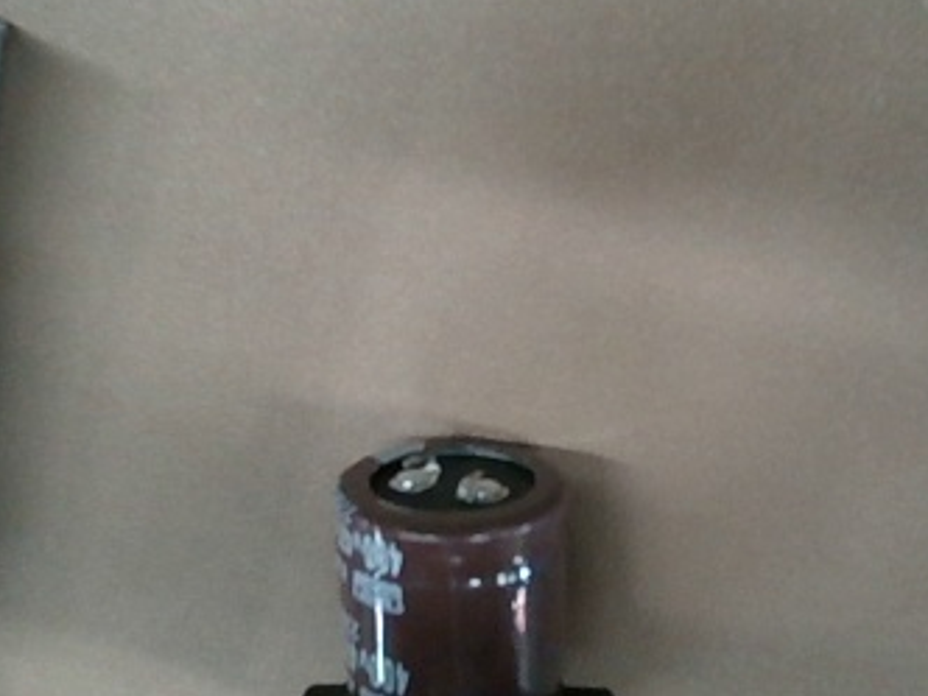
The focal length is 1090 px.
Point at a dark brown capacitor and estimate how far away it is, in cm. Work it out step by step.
Location: (448, 521)
Edges: (350, 689), (560, 689)
Apparent span = 560 - 350 = 210 px
Real span ~ 2.7 cm
Distance = focal length * real span / apparent span = 1090 * 2.7 / 210 = 14.0 cm
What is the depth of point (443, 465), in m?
0.146
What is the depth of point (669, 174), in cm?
13.2
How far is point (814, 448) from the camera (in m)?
0.143
